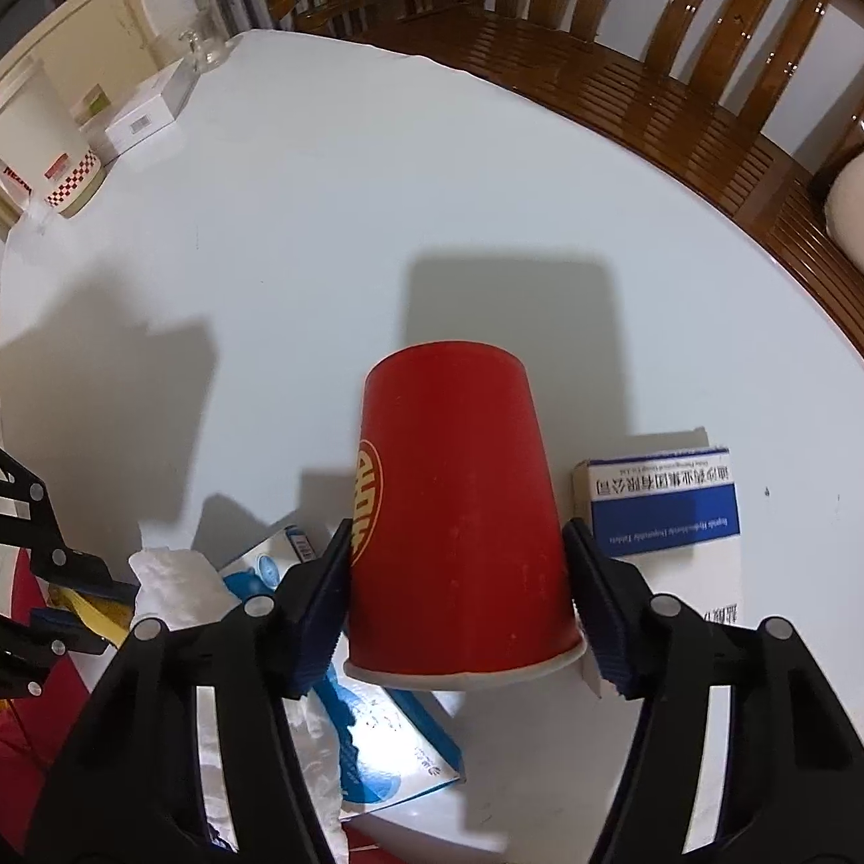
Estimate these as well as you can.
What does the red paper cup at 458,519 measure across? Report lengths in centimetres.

5 centimetres

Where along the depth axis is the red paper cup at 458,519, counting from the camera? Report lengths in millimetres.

84 millimetres

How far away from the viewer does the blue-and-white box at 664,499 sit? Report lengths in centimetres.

12 centimetres

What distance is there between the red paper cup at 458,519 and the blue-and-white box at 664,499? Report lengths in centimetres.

8 centimetres

